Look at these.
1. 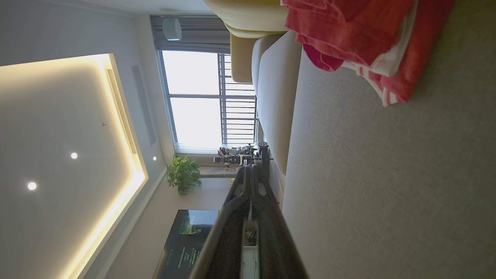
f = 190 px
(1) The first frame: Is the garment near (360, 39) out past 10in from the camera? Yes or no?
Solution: No.
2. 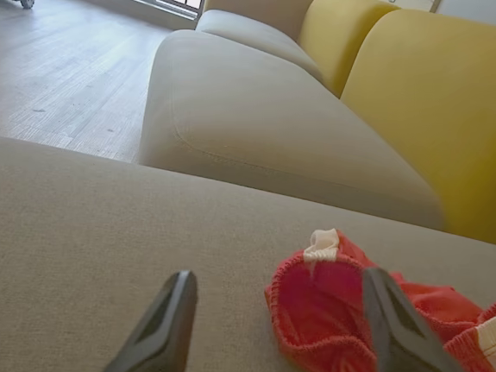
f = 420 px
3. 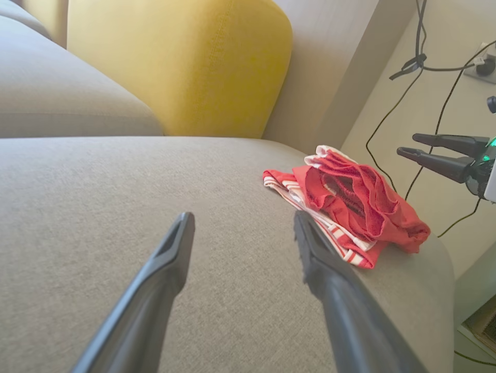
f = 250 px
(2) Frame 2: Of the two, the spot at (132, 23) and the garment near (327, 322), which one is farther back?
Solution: spot at (132, 23)
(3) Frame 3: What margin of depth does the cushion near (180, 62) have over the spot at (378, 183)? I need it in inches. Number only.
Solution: 12.8
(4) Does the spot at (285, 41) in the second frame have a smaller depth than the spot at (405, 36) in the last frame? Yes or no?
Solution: No.
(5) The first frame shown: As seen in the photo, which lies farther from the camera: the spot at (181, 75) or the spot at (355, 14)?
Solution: spot at (181, 75)
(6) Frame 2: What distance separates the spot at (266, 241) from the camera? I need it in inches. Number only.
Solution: 14.8
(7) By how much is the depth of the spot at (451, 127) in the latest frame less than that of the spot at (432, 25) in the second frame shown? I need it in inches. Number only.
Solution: 21.6
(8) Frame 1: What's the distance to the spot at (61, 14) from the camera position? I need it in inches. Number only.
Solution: 73.3
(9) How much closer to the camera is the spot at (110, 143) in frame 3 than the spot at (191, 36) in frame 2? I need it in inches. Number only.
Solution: 44.5
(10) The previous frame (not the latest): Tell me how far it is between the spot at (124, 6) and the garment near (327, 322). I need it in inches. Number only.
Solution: 152.9
